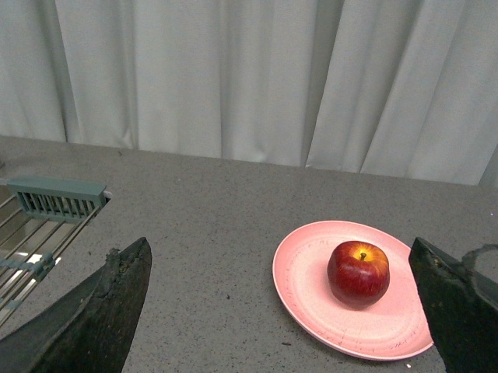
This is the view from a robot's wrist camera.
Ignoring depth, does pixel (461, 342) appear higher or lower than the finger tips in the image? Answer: lower
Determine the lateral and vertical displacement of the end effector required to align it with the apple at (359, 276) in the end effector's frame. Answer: 12.1 cm right / 20.3 cm down
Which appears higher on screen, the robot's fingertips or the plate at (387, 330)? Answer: the robot's fingertips
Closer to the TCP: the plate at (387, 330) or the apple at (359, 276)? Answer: apple
